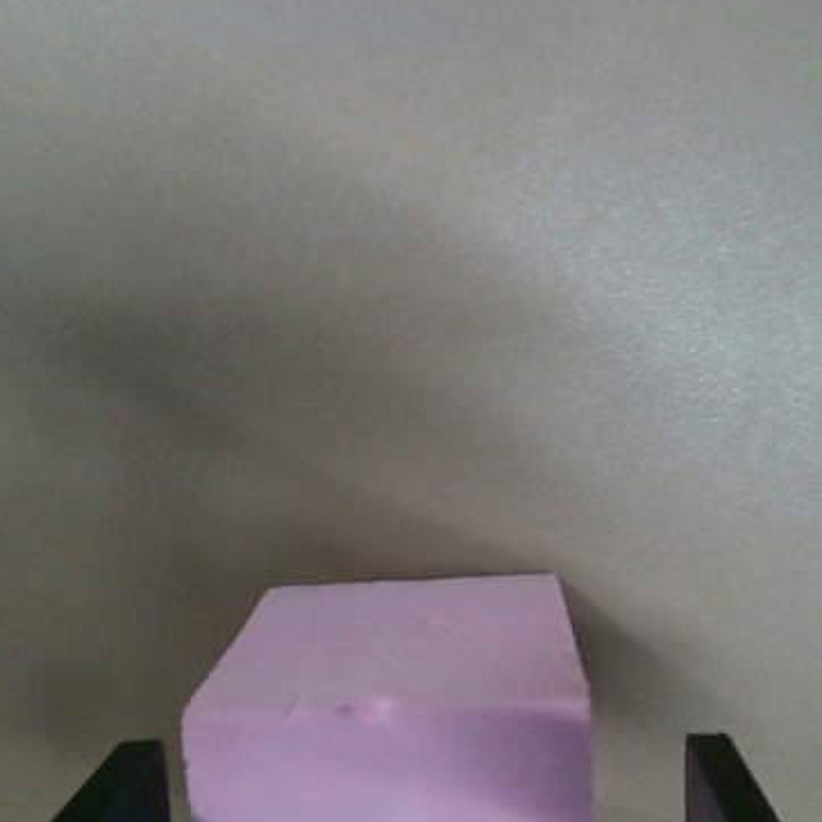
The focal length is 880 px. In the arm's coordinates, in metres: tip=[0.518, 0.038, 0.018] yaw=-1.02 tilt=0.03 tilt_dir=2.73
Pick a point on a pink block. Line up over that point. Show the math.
Pink block: pixel (389, 789)
Where the gripper would land: (429, 748)
Offset right in the image ≈ -0.003 m
Offset up in the image ≈ 0.012 m (as if seen from straight overhead; perspective puts the point's pixel below the landing spot)
Image right, in the arm's axes = (cos(yaw), sin(yaw)) = (cos(-1.02), sin(-1.02)) = (0.523, -0.852)
Image up, in the arm's axes = (-sin(yaw), cos(yaw)) = (0.852, 0.523)
Move = offset right · image right + offset up · image up = -0.003 · (0.523, -0.852) + 0.012 · (0.852, 0.523) = (0.009, 0.009) m
Target = tip + move = (0.518, 0.038) + (0.009, 0.009) = (0.527, 0.047) m
Distance to move = √(0.009² + 0.009²) = 0.013 m
Lined up already (within 0.02 m)? 0.013 < 0.02, so yes
